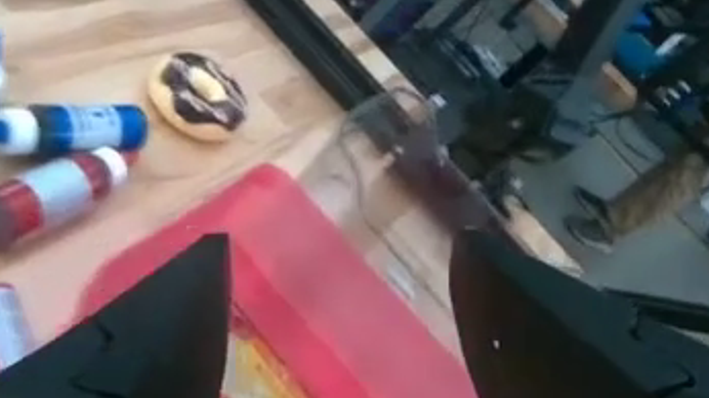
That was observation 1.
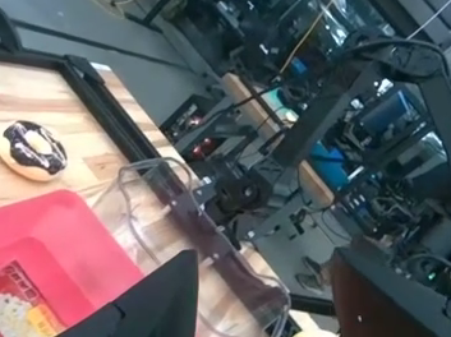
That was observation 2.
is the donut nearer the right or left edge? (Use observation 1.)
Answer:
Left
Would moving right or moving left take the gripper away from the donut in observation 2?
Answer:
Right
